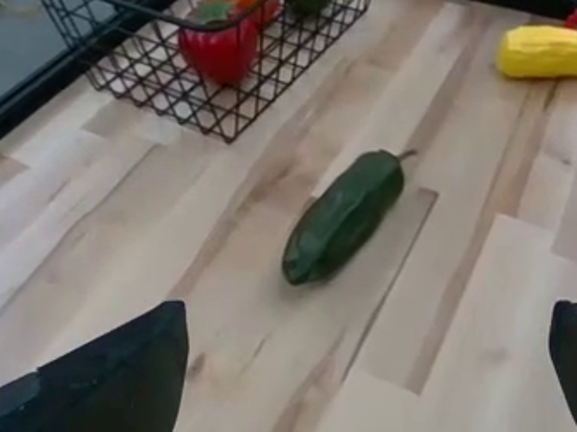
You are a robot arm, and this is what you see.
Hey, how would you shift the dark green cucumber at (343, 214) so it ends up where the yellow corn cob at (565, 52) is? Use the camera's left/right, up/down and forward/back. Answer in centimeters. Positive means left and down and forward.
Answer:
(-19.7, -14.3, 11.0)
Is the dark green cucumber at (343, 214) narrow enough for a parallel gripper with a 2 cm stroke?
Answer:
no
